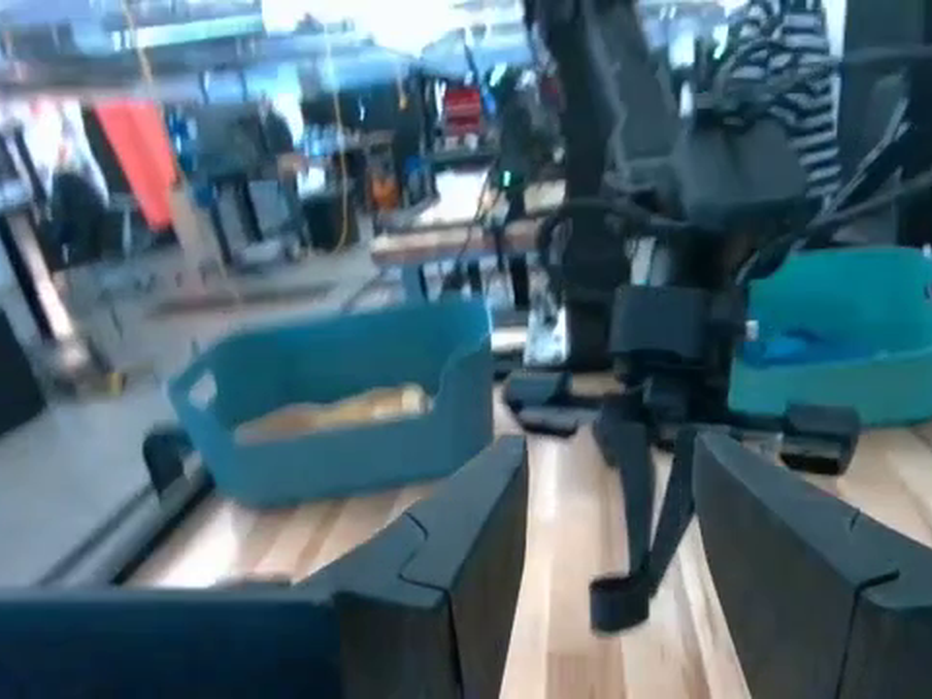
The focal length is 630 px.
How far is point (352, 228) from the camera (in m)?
5.07
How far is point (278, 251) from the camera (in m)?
5.11
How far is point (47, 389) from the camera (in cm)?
350.5
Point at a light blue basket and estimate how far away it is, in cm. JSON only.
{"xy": [331, 358], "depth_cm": 66.4}
